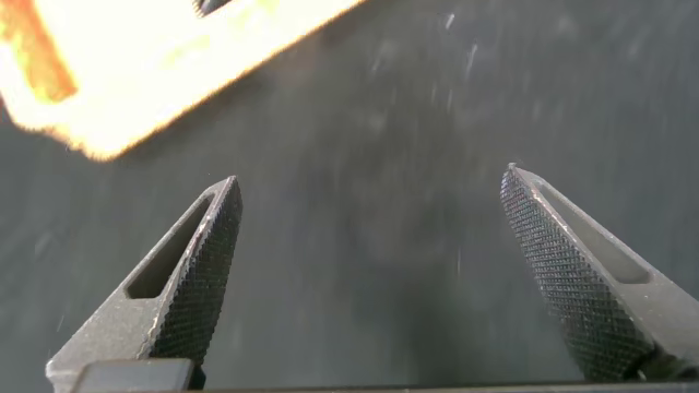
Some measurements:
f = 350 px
### Determine whether the spot at pixel (494,352) is positioned farther from the camera than the spot at pixel (549,24). Reply YES or NO.
NO

### Determine whether the spot at pixel (119,135) is positioned farther from the camera than the spot at pixel (603,195). Reply YES or NO.
YES

### Could you estimate how far the spot at pixel (654,108) is from the camera? Roughly is fine.
Approximately 28 centimeters

### How far is the spot at pixel (33,74) from me, looking through this camera? Roughly is fine.
Approximately 28 centimeters

### Say the depth of the spot at pixel (60,212). Roughly is fine.
Approximately 32 centimeters

